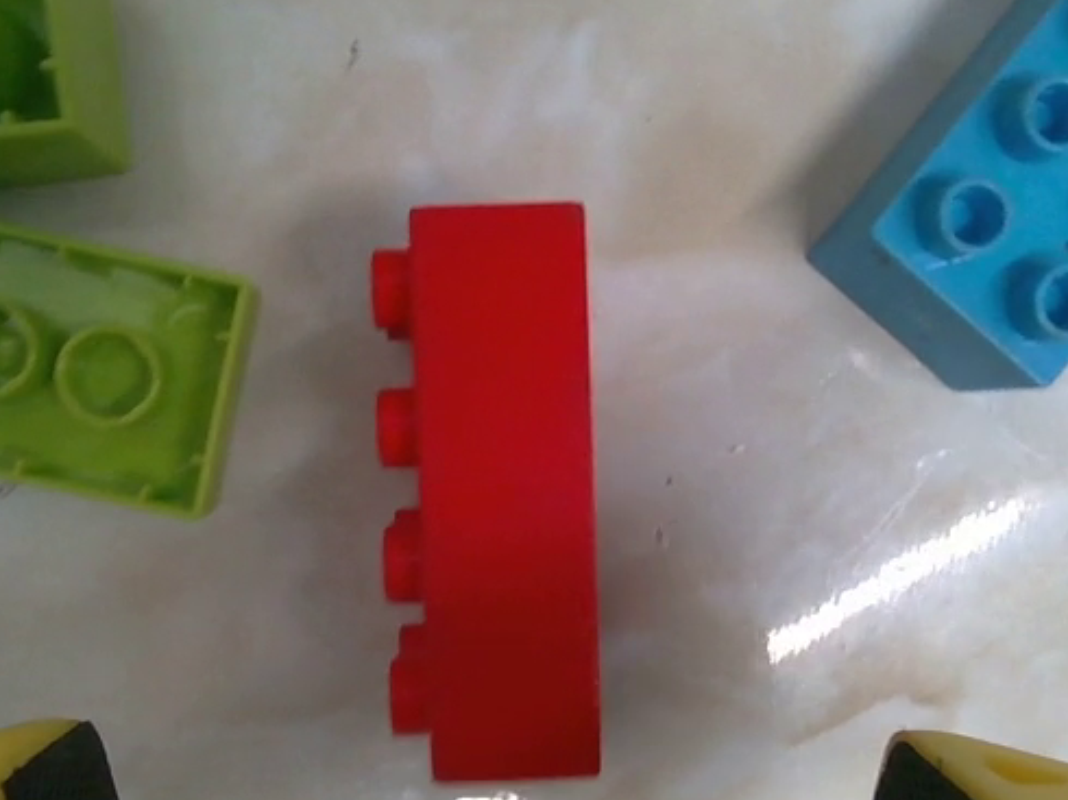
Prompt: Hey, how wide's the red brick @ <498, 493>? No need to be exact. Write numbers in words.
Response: Two centimetres

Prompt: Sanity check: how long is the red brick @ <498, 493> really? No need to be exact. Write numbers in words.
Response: Six centimetres

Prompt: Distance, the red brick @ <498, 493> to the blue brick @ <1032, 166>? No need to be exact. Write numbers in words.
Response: Eight centimetres

